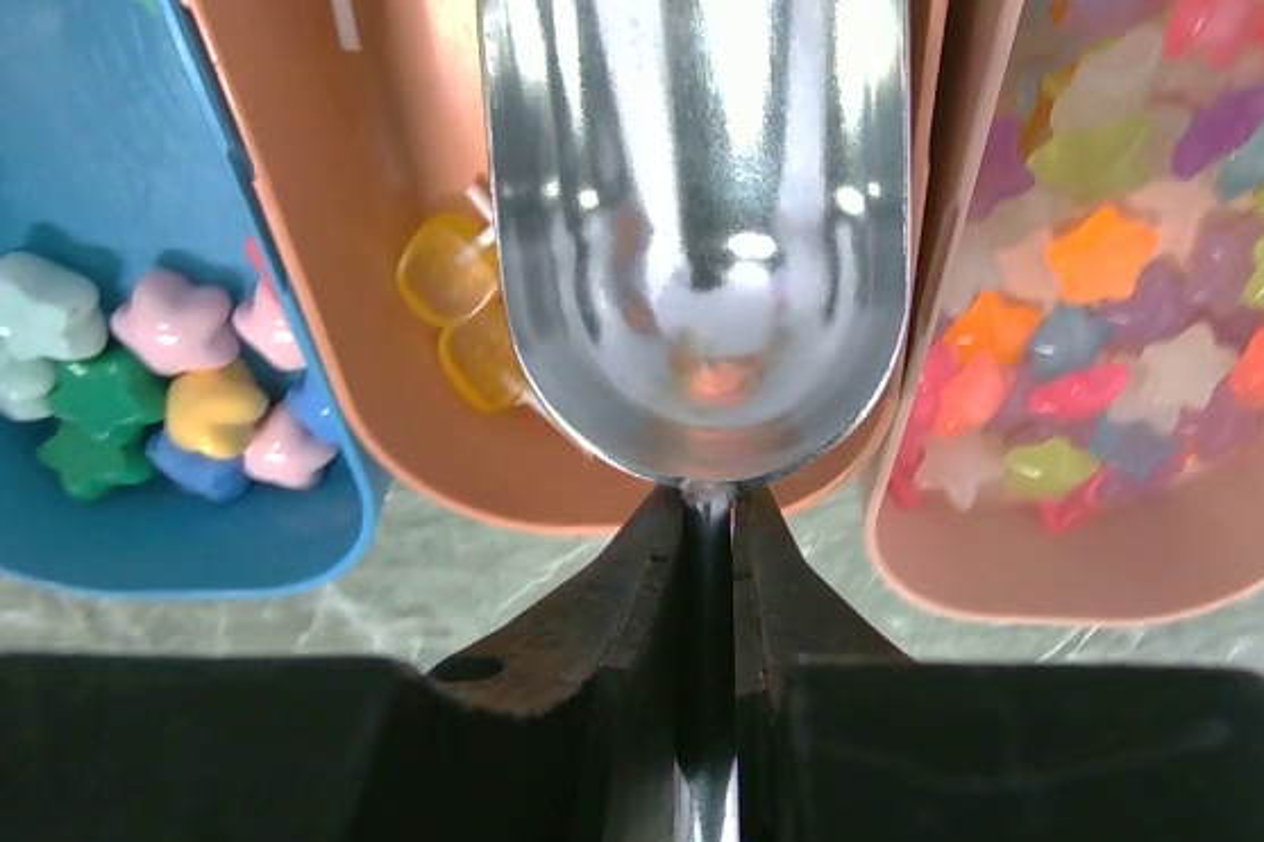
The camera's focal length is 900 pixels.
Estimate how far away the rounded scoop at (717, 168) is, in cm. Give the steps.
Physical size ≈ 5.6 cm
Edge pixels: (493, 171), (906, 167)
Size in the image = √((906 - 493)² + (171 - 167)²) = 413 px
Distance from the camera = focal length × physical size / size in the image = 900 × 5.6 / 413 = 12.2 cm
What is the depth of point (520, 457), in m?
0.192
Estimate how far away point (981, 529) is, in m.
0.218
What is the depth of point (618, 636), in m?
0.084
